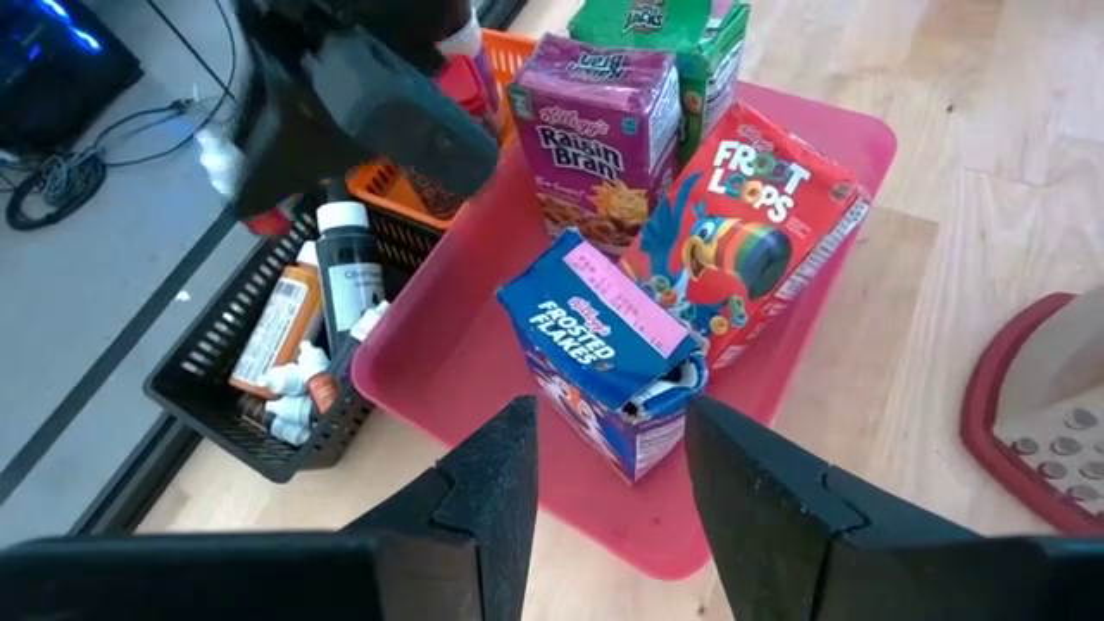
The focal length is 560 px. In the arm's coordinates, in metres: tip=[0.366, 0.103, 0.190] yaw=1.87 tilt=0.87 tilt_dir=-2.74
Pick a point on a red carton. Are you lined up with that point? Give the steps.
Red carton: at (765, 206)
Spot straight below the gripper: (625, 542)
Offset right in the picture ≈ 0.073 m
Offset up in the picture ≈ 0.129 m
Picture right, in the arm's axes = (cos(yaw), sin(yaw)) = (cos(1.87), sin(1.87)) = (-0.295, 0.956)
Picture up, in the arm's axes = (-sin(yaw), cos(yaw)) = (-0.956, -0.295)
Move = offset right × picture right + offset up × picture up = 0.073 × (-0.295, 0.956) + 0.129 × (-0.956, -0.295) = (-0.145, 0.032) m
New position = tip + move = (0.366, 0.103) + (-0.145, 0.032) = (0.221, 0.135) m
Length of the move = √((-0.145)² + 0.032²) = 0.148 m
Lined up (within 0.02 m)? 0.148 ≥ 0.02, so no
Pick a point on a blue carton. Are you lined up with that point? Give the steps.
Blue carton: at (614, 359)
Spot straight below the gripper: (625, 542)
Offset right in the picture ≈ 0.002 m
Offset up in the picture ≈ 0.046 m
Picture right, in the arm's axes = (cos(yaw), sin(yaw)) = (cos(1.87), sin(1.87)) = (-0.295, 0.956)
Picture up, in the arm's axes = (-sin(yaw), cos(yaw)) = (-0.956, -0.295)
Move = offset right × picture right + offset up × picture up = 0.002 × (-0.295, 0.956) + 0.046 × (-0.956, -0.295) = (-0.045, -0.012) m
New position = tip + move = (0.366, 0.103) + (-0.045, -0.012) = (0.321, 0.091) m
Length of the move = √((-0.045)² + (-0.012)²) = 0.047 m
Lined up (within 0.02 m)? 0.047 ≥ 0.02, so no
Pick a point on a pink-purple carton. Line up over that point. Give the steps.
Pink-purple carton: at (595, 109)
Spot straight below the gripper: (625, 542)
Offset right in the picture ≈ 0.000 m
Offset up in the picture ≈ 0.164 m
Picture right, in the arm's axes = (cos(yaw), sin(yaw)) = (cos(1.87), sin(1.87)) = (-0.295, 0.956)
Picture up, in the arm's axes = (-sin(yaw), cos(yaw)) = (-0.956, -0.295)
Move = offset right × picture right + offset up × picture up = 0.000 × (-0.295, 0.956) + 0.164 × (-0.956, -0.295) = (-0.157, -0.048) m
New position = tip + move = (0.366, 0.103) + (-0.157, -0.048) = (0.209, 0.055) m
Length of the move = √((-0.157)² + (-0.048)²) = 0.164 m
Lined up already (within 0.02 m)? 0.164 ≥ 0.02, so no
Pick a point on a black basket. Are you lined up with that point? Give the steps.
Black basket: at (190, 388)
Spot straight below the gripper: (625, 542)
Offset right in the picture ≈ -0.238 m
Offset up in the picture ≈ 0.082 m
Picture right, in the arm's axes = (cos(yaw), sin(yaw)) = (cos(1.87), sin(1.87)) = (-0.295, 0.956)
Picture up, in the arm's axes = (-sin(yaw), cos(yaw)) = (-0.956, -0.295)
Move = offset right × picture right + offset up × picture up = -0.238 × (-0.295, 0.956) + 0.082 × (-0.956, -0.295) = (-0.008, -0.252) m
New position = tip + move = (0.366, 0.103) + (-0.008, -0.252) = (0.358, -0.149) m
Length of the move = √((-0.008)² + (-0.252)²) = 0.252 m
Lined up (within 0.02 m)? 0.252 ≥ 0.02, so no
